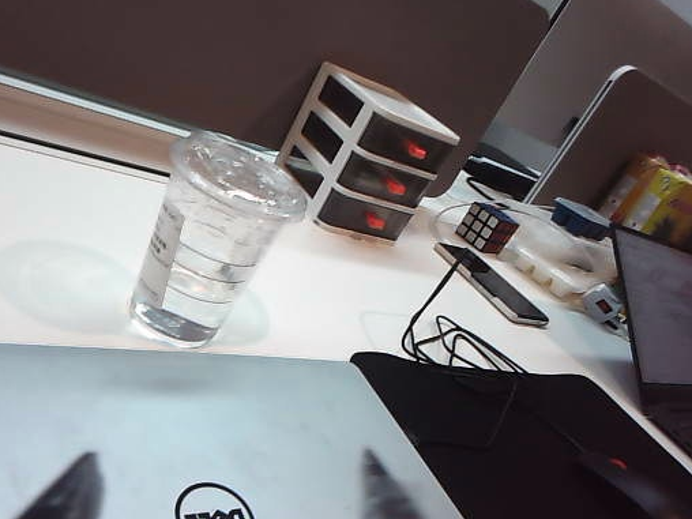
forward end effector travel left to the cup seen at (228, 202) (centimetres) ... 25.6
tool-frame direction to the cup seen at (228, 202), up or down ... down
